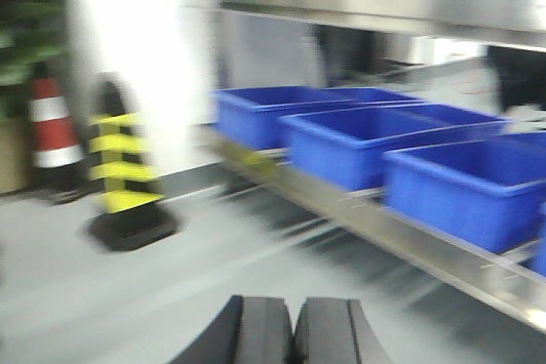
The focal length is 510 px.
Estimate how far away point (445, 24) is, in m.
1.148
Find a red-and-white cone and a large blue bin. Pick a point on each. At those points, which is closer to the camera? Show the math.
Red-and-white cone: at (60, 154), depth ≈ 221.6 cm
Large blue bin: at (481, 190), depth ≈ 118.6 cm
Comparison: 118.6 < 221.6
Answer: large blue bin
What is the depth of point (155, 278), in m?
1.788
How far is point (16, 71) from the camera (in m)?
2.020
